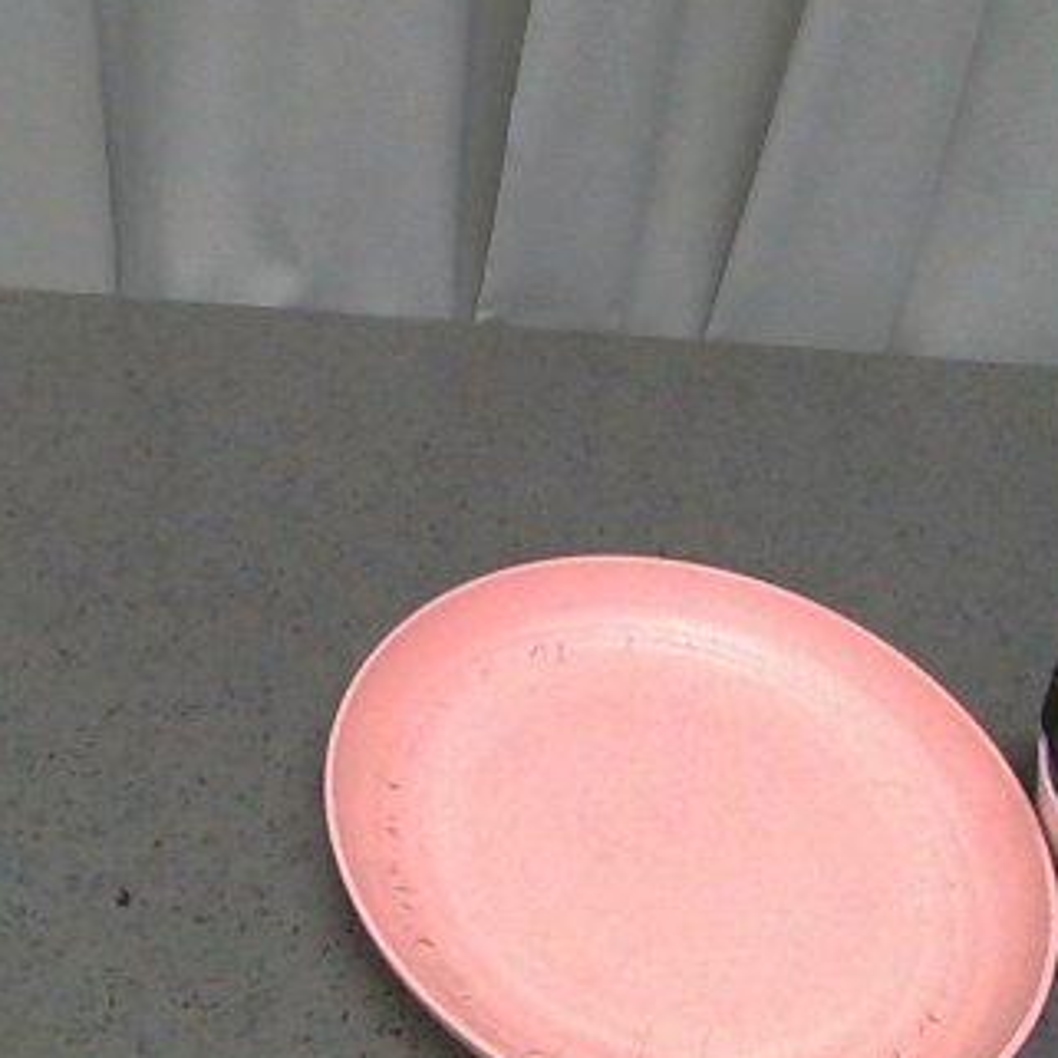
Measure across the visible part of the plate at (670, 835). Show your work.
Real size ≈ 22.0 cm
Edges: (351, 686), (1029, 1025)
Apparent size = √((1029 - 351)² + (1025 - 686)²) = 758 px
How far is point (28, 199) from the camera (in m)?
0.704
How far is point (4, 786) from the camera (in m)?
0.438
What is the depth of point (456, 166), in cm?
68.2
